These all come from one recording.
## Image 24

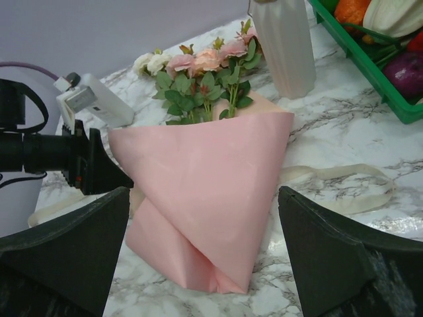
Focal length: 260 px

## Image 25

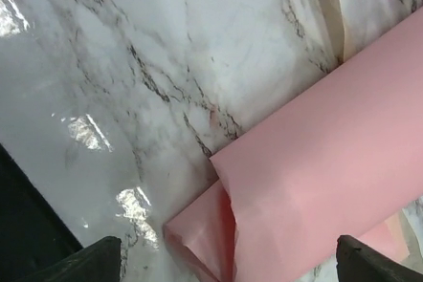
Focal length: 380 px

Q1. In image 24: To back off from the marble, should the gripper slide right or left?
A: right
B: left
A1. B

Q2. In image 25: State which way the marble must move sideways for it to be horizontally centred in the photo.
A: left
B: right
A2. B

